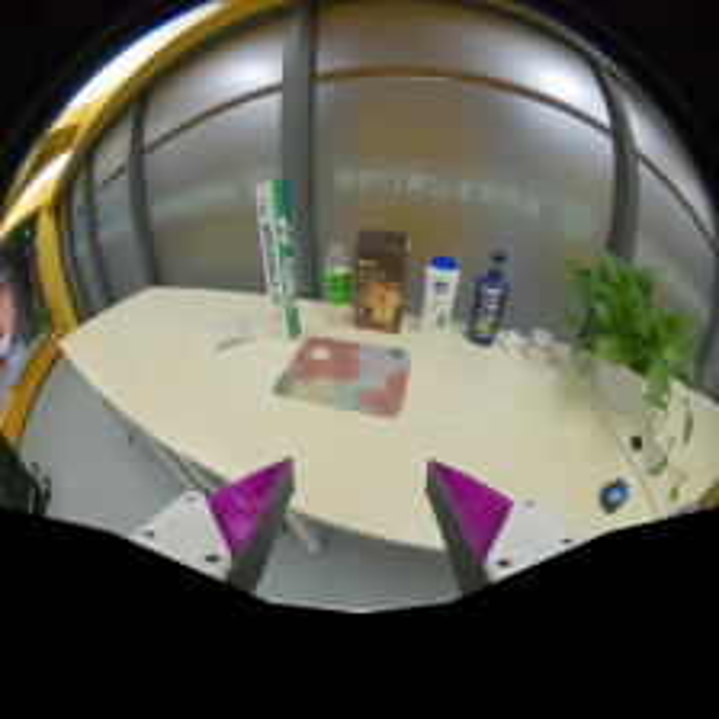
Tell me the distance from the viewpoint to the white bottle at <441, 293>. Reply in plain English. The camera sees the white bottle at <441, 293> at a depth of 62.0 cm.
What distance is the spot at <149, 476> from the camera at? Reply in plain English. In this image, the depth of the spot at <149, 476> is roughly 105.9 cm.
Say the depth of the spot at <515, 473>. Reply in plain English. Seen from the camera, the spot at <515, 473> lies at a depth of 38.7 cm.
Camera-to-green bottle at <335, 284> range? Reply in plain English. The camera sees the green bottle at <335, 284> at a depth of 66.9 cm.
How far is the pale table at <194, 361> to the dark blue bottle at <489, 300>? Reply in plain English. From the pale table at <194, 361> to the dark blue bottle at <489, 300> it is 73.1 cm.
